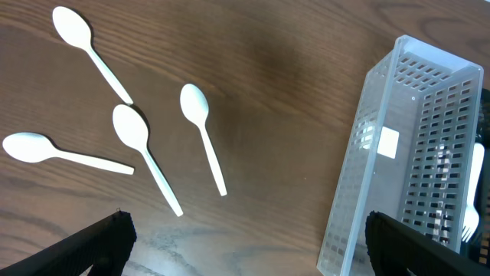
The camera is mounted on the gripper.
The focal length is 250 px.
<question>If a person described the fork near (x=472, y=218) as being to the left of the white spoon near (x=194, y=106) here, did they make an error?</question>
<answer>yes</answer>
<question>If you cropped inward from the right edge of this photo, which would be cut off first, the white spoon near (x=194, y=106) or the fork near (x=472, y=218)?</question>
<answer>the fork</answer>
